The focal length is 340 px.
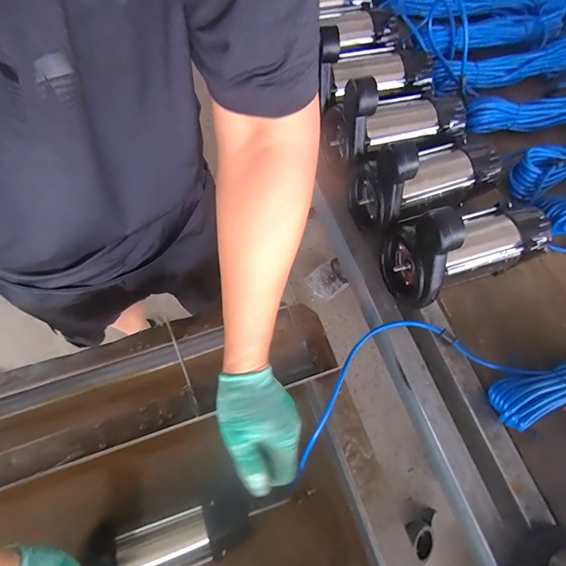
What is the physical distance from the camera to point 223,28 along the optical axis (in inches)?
8.44

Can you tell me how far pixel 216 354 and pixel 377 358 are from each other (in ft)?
2.550

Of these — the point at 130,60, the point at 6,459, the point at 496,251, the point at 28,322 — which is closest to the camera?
the point at 130,60

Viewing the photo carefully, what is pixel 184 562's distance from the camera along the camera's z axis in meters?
0.477

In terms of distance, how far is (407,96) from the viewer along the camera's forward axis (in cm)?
63.9

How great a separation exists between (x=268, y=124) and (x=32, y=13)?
0.507 feet

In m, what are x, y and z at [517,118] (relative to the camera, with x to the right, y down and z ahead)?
(0.447, -0.309, 0.664)

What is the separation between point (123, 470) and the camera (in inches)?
26.11

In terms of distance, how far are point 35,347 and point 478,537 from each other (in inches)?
61.17

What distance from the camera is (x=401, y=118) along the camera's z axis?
630 millimetres

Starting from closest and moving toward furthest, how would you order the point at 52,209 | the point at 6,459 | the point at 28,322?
the point at 52,209 → the point at 6,459 → the point at 28,322

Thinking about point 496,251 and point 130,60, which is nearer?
point 130,60

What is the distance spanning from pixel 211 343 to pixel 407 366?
0.999 feet

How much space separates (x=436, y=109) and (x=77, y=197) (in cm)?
58.3

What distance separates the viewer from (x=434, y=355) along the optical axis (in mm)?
507

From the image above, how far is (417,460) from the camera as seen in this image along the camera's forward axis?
1.110 metres

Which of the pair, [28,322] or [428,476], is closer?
[428,476]

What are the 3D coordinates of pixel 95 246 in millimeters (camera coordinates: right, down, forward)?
(-193, -36, 351)

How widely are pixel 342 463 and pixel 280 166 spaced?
0.390 meters

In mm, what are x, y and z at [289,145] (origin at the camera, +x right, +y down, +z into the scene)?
(6, -111, 285)

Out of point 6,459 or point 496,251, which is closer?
point 6,459

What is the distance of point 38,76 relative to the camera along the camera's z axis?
191 mm

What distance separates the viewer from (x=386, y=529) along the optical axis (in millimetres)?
410
